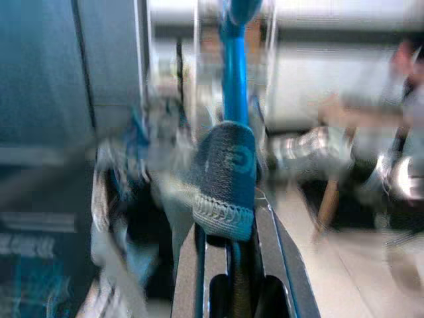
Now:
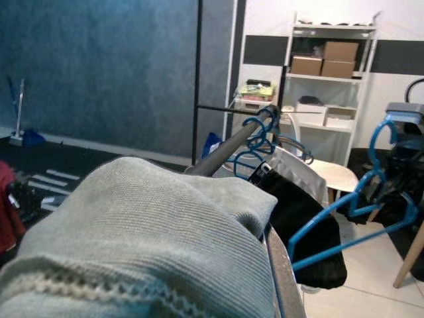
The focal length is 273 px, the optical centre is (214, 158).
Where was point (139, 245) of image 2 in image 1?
moved
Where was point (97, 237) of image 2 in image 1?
moved
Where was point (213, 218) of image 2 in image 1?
moved
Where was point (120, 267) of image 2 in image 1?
moved
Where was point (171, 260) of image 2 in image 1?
moved
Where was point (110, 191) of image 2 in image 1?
moved
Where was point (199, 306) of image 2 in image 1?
moved
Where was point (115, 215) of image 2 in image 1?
moved
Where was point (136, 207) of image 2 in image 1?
moved
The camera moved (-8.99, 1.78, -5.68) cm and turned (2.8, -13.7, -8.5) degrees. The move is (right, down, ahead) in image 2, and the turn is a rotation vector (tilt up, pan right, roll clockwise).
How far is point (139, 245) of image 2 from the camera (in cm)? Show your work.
In image 1: it moved, so can't triangulate
Estimated depth: about 8.2 cm
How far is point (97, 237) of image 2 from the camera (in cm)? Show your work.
In image 1: it moved, so can't triangulate
Estimated depth: about 8.6 cm
